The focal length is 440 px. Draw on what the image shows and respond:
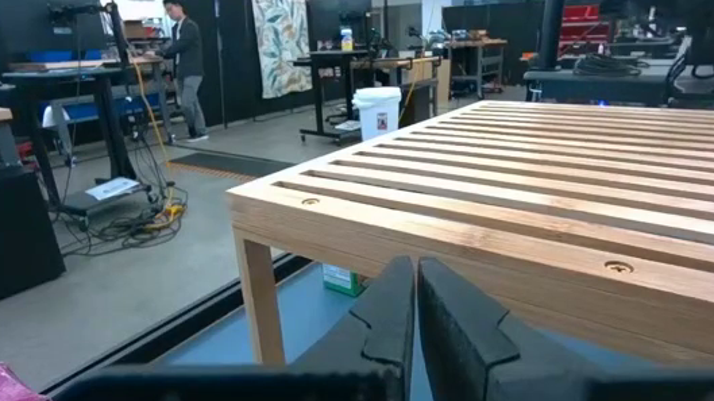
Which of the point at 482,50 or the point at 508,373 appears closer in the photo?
the point at 508,373

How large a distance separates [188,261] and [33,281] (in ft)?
2.29

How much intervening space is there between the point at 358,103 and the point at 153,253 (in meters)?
2.24

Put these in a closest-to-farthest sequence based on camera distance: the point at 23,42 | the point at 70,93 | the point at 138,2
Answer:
the point at 23,42
the point at 70,93
the point at 138,2

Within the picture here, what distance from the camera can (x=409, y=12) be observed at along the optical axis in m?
5.42

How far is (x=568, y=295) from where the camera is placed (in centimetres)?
14.9

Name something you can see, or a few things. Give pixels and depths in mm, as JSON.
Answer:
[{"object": "person", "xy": [184, 70], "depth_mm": 4148}]

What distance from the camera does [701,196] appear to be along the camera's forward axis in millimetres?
201

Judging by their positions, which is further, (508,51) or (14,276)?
(508,51)

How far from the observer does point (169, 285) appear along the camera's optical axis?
2.09m

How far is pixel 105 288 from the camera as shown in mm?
2111

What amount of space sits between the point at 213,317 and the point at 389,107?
3.74 meters

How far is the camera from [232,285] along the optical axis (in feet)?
1.49

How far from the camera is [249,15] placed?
4885 mm

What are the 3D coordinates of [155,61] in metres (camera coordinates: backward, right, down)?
(-3.968, -1.799, -1.247)

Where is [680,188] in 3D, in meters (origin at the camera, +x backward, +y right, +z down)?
(-0.212, 0.164, -0.006)

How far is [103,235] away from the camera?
2.67 metres

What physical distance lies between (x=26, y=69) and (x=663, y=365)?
3.37 m
